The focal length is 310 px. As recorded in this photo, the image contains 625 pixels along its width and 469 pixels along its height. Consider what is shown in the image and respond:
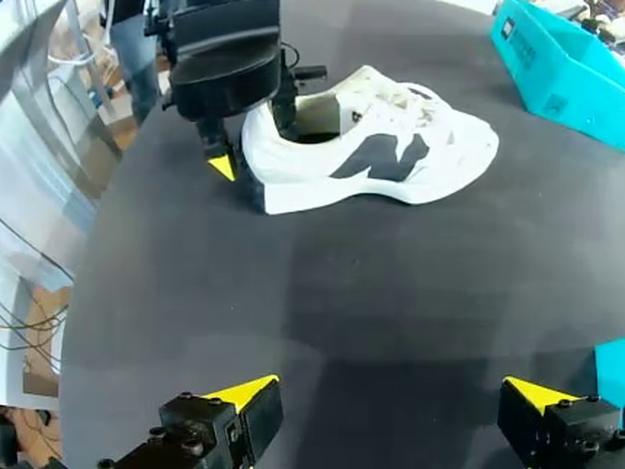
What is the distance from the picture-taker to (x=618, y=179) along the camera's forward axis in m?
0.343

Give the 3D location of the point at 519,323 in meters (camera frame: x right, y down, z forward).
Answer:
(0.209, 0.089, 0.250)

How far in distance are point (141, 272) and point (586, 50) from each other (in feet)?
3.557

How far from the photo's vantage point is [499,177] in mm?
339

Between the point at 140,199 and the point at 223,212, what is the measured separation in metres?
0.131

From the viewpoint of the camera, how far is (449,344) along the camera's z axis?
9.77 inches

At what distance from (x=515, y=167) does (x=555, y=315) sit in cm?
21.3

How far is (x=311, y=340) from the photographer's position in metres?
0.261

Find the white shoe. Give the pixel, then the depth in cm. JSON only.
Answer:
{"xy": [384, 154], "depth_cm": 26.6}

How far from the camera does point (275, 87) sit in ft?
0.537

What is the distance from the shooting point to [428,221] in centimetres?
31.2

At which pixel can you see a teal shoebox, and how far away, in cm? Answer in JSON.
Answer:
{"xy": [567, 66], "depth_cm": 30.1}

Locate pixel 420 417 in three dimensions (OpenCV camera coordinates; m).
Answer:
(0.088, 0.160, 0.220)

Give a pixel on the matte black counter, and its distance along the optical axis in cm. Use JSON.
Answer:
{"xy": [384, 336], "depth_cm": 25.8}

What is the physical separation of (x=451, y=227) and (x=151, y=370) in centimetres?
35.0

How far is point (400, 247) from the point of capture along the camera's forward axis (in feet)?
0.980

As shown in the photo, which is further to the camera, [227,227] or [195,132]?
[195,132]

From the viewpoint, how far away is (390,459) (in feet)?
0.670

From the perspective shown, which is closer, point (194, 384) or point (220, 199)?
point (194, 384)

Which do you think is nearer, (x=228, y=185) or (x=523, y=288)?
(x=523, y=288)
